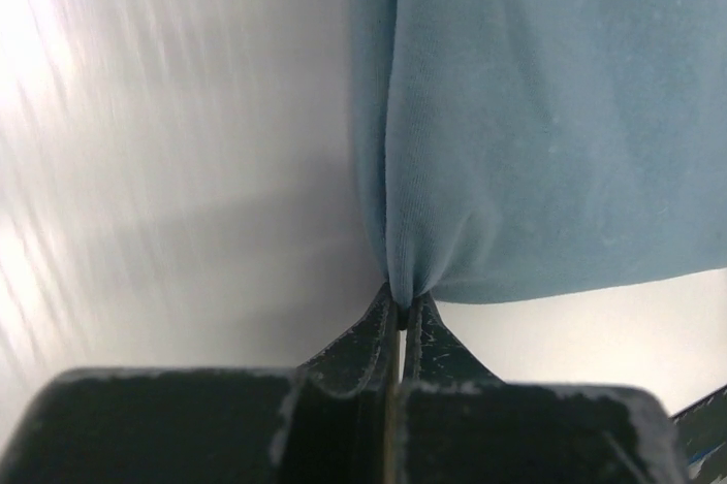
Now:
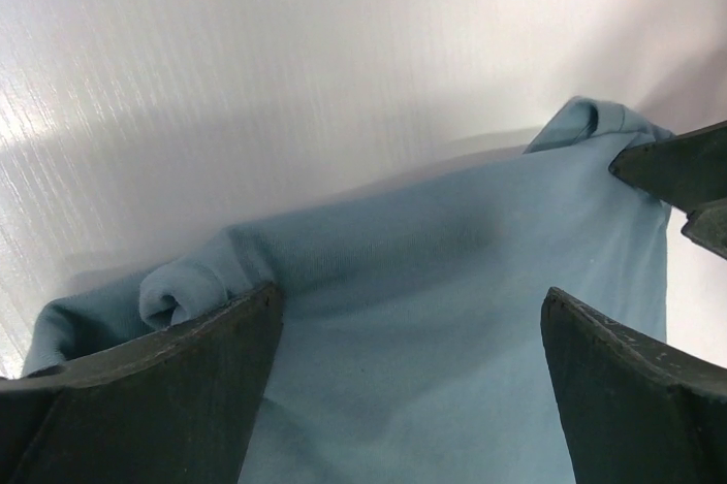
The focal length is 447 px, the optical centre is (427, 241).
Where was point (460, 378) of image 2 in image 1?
out of view
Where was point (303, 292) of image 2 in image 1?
moved
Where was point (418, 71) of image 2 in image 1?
out of view
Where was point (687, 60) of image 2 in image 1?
out of view
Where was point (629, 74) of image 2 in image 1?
out of view
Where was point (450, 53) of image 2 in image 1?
out of view
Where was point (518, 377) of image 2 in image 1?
out of view
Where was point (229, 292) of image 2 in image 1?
moved
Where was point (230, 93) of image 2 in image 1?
out of view
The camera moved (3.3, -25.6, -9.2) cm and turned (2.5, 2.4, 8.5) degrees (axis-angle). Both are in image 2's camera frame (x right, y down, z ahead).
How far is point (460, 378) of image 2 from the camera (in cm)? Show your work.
In image 1: out of view, so can't triangulate
Depth by eye ≈ 20.6 cm
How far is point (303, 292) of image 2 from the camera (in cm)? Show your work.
In image 1: it moved, so can't triangulate
Depth by eye ≈ 15.7 cm
